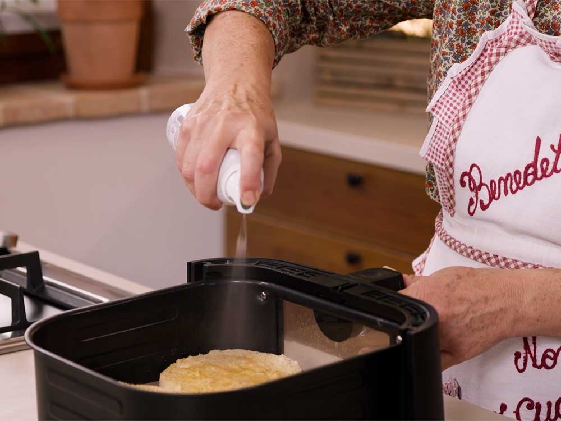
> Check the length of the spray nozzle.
About 0.06m.
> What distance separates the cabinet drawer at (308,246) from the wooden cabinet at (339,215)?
About 0.12m.
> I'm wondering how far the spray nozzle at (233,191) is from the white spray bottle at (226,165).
About 0.03m.
